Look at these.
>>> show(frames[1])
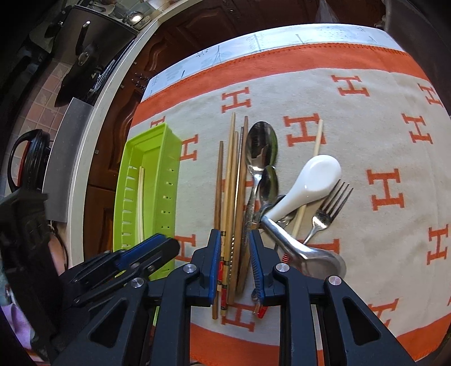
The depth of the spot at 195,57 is 32.2 centimetres.
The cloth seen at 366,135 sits 14.9 centimetres from the camera.
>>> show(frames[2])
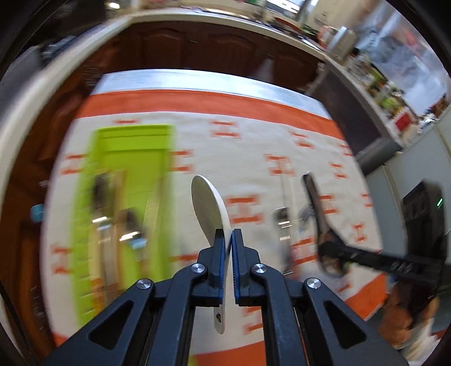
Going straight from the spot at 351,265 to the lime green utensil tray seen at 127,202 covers 38.5 centimetres.
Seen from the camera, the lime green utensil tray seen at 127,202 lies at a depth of 19.6 centimetres.
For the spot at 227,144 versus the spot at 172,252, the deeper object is the spot at 227,144.
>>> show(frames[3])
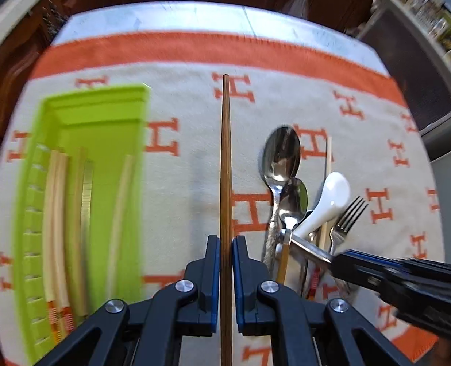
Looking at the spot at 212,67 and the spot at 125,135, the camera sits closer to the spot at 125,135.
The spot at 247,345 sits 16.5 centimetres from the camera.
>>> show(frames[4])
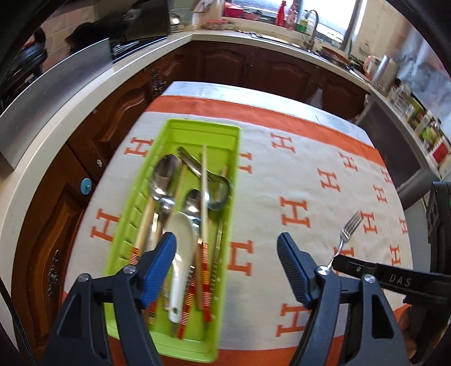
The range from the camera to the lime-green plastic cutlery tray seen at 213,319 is 13.0 centimetres.
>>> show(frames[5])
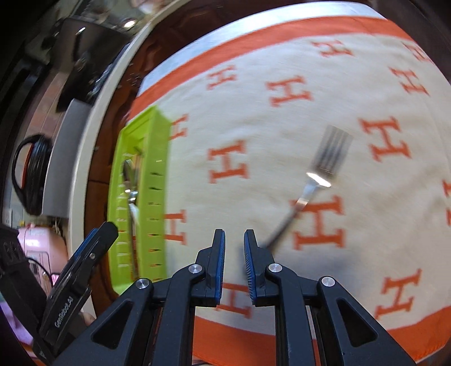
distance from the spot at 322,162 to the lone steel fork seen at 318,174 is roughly 1.2 centimetres
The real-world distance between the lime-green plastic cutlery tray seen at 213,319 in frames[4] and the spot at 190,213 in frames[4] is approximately 12.2 centimetres.
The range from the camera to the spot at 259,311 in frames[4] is 16.3 centimetres.
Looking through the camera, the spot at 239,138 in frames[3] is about 22.6 centimetres away.
